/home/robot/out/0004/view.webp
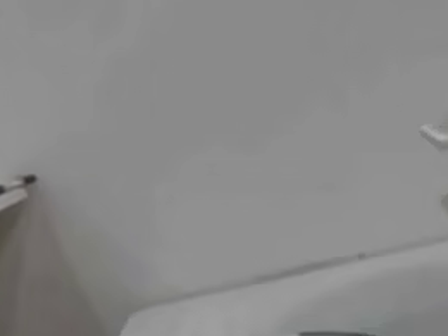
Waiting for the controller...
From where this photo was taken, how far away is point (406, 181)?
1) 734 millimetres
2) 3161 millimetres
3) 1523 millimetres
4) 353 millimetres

1

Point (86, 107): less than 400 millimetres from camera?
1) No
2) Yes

1

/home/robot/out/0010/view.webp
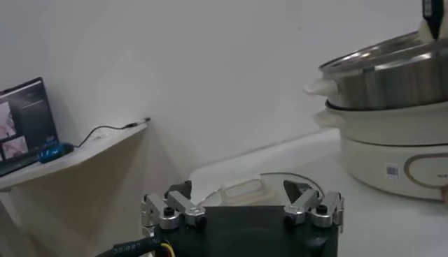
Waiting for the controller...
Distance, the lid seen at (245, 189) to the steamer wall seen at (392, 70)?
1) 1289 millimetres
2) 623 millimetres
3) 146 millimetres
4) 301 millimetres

4

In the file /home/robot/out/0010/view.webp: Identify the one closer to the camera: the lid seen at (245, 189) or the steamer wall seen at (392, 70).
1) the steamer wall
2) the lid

1

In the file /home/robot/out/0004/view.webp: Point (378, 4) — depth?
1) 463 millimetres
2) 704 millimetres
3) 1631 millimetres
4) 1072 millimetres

2

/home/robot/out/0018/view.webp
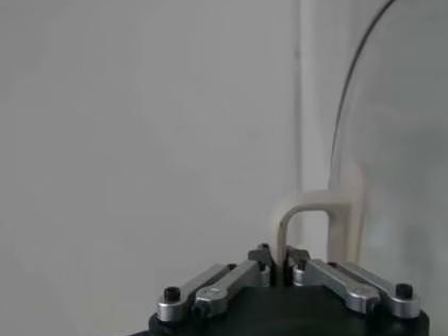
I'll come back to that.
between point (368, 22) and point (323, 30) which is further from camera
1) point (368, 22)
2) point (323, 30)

2

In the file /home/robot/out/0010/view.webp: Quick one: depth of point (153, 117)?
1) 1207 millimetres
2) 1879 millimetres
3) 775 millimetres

3

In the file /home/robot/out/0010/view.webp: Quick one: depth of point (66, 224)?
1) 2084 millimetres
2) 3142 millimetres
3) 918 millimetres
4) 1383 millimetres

3

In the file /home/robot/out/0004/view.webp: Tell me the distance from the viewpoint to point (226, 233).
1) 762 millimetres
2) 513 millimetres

1

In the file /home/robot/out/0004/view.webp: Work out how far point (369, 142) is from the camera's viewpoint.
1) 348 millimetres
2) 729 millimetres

2

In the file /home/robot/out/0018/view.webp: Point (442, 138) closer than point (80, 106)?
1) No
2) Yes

2

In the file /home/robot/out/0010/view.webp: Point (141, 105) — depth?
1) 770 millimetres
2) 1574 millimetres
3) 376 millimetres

1

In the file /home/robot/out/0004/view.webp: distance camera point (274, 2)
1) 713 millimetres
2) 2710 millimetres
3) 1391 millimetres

1

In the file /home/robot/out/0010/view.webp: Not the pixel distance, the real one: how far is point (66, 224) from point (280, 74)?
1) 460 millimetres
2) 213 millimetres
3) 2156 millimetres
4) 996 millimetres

4

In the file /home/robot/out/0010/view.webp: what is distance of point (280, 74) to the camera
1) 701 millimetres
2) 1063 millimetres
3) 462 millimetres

1

